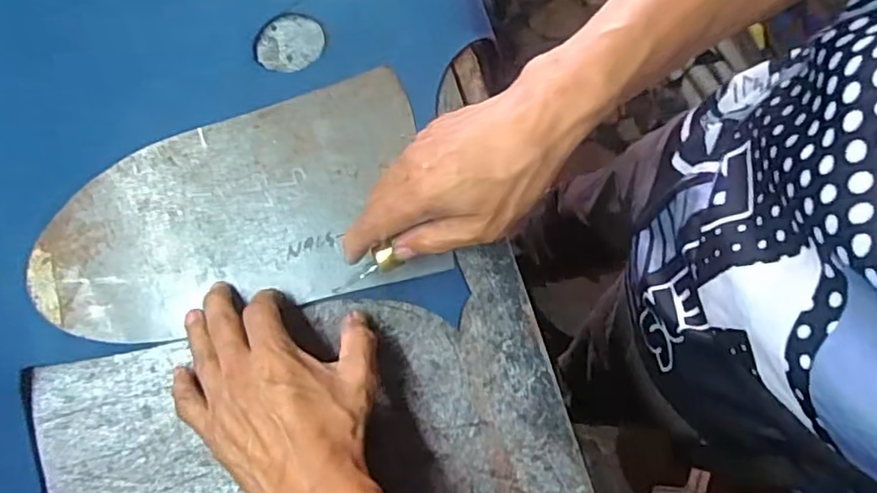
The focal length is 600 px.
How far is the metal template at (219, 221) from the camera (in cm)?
42.1
